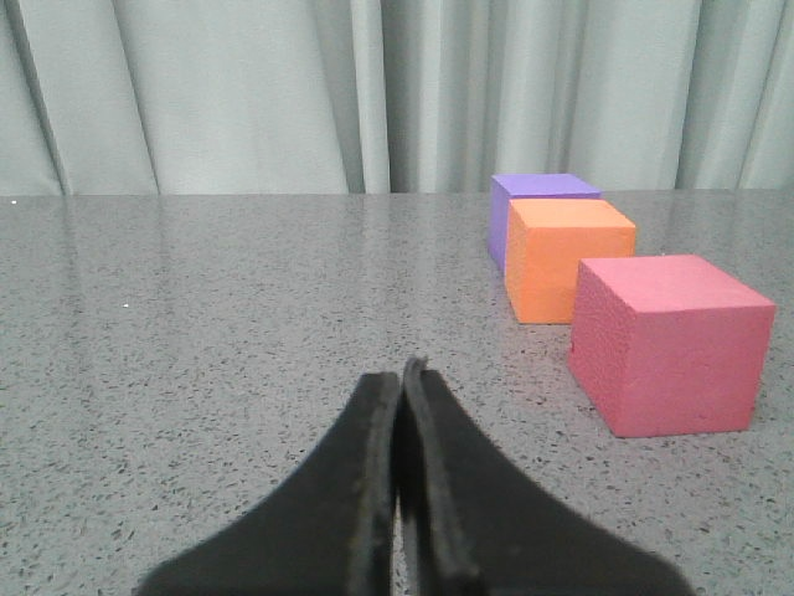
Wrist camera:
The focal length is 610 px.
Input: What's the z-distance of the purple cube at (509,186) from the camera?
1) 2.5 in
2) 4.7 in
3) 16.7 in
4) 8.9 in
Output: 3
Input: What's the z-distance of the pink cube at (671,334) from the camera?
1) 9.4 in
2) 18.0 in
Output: 1
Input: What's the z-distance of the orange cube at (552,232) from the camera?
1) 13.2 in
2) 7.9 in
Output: 1
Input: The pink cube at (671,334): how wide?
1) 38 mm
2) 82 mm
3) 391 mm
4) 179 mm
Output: 2
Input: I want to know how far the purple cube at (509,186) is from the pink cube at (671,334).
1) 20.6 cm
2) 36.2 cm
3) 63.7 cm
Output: 1
